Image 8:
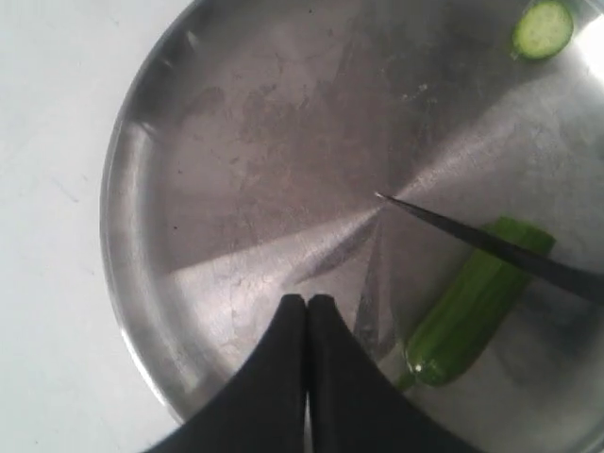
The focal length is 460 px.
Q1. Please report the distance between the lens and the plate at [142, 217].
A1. ~22.8 cm

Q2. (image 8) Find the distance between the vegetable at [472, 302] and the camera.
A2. ~19.8 cm

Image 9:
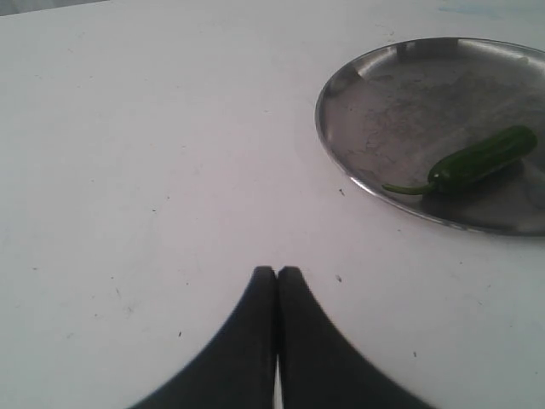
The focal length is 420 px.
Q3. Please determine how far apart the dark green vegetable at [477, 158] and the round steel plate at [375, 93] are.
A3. ~12.8 cm

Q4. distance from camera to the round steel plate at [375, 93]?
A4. ~39.2 cm

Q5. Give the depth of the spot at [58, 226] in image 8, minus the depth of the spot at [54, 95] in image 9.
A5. -20.8 cm

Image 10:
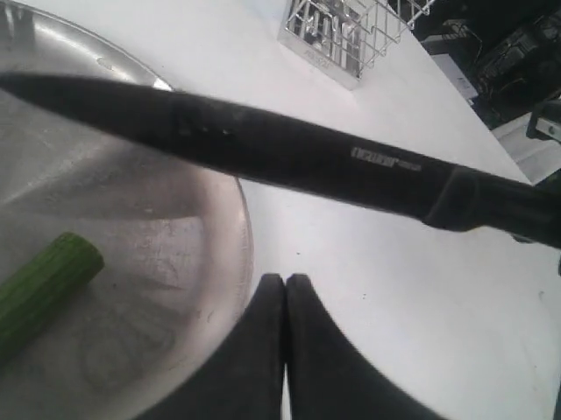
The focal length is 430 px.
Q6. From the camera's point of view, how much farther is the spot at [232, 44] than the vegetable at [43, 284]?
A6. ~20.0 cm

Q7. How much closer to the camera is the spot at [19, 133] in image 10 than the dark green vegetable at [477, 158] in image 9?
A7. 6.3 cm

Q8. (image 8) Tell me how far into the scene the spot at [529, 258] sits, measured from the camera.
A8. ~20.3 cm

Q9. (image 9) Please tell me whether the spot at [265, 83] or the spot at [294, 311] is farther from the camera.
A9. the spot at [265, 83]

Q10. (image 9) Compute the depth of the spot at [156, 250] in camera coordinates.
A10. ~28.0 cm

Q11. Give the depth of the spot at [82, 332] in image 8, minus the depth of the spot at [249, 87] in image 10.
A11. -13.7 cm

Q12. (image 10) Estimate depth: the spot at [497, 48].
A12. ~314.1 cm

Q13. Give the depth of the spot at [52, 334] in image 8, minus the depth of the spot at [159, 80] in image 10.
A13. -7.6 cm

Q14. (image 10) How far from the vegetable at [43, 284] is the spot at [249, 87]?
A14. ~23.1 cm

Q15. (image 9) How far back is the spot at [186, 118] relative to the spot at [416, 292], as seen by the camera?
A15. ~14.4 cm

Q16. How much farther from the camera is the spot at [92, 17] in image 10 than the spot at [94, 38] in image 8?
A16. 5.6 cm

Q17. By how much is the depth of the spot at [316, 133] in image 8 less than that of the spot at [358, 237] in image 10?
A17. 10.7 cm

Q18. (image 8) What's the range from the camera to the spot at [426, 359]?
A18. ~19.7 cm

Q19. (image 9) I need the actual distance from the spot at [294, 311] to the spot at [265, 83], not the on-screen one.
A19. ~36.1 cm

